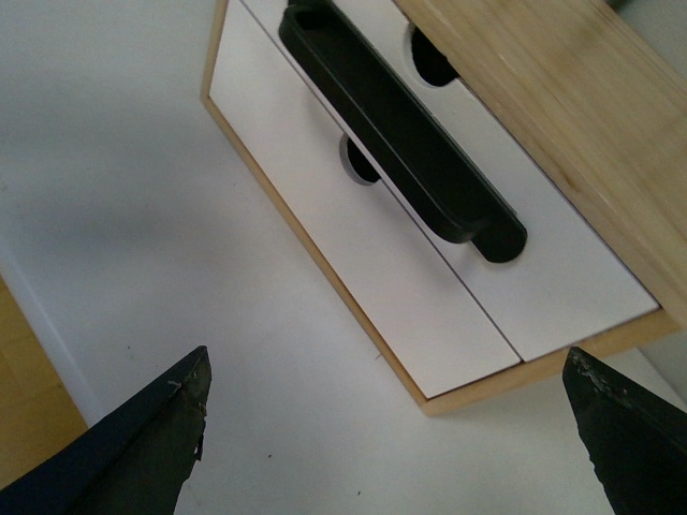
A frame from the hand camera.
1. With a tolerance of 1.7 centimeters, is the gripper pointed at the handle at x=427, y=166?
no
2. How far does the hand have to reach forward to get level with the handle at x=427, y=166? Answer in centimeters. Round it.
13 centimeters ahead.
